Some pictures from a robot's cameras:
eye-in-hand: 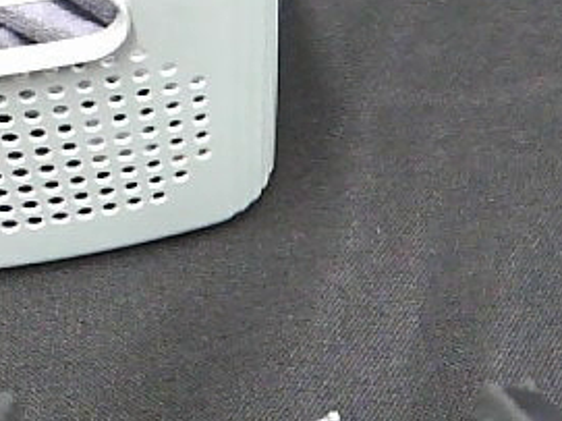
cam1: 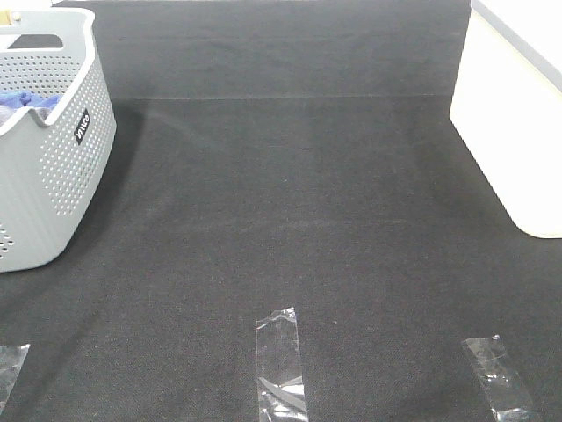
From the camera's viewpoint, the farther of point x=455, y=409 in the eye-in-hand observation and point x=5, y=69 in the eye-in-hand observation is point x=455, y=409 in the eye-in-hand observation.
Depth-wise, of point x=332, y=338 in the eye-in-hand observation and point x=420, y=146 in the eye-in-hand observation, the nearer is point x=332, y=338 in the eye-in-hand observation.
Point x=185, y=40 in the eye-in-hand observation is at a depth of 14.1 inches.
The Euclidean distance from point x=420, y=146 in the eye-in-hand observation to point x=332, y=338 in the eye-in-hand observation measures 4.6 inches.
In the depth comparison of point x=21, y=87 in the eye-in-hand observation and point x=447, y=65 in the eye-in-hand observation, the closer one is point x=21, y=87 in the eye-in-hand observation.
